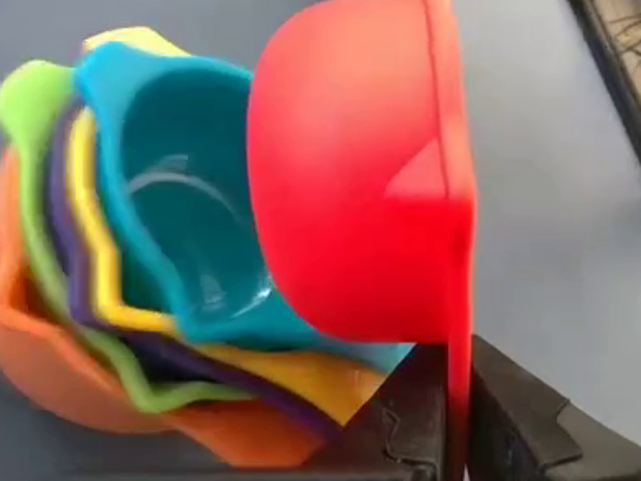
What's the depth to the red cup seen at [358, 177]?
around 7.9 centimetres
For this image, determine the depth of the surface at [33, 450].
around 13.3 centimetres
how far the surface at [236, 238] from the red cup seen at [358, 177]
around 7.4 centimetres
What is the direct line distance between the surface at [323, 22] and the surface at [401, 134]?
around 2.6 centimetres
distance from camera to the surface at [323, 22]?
around 8.9 centimetres
